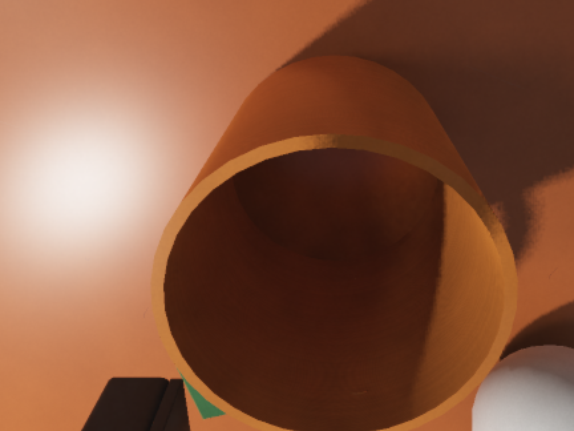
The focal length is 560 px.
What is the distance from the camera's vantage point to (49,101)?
216mm

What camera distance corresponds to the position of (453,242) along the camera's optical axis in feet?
0.583

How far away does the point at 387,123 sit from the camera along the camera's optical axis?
12.6cm

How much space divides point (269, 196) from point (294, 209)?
0.037ft

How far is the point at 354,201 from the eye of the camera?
0.219 metres

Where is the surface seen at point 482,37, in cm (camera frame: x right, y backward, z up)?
(7.0, -19.1, 6.3)

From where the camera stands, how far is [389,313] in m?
0.188

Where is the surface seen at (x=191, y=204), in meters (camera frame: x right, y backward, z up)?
(-0.021, -0.123, 0.003)

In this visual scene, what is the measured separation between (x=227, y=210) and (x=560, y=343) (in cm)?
16.1

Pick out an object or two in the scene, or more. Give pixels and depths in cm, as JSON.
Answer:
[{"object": "mug", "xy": [334, 262], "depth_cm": 22.9}, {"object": "ball", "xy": [544, 427], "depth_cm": 19.7}]

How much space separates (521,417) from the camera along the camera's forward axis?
0.203 meters

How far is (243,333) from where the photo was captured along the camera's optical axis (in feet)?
0.566

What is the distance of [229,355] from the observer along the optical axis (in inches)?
6.31
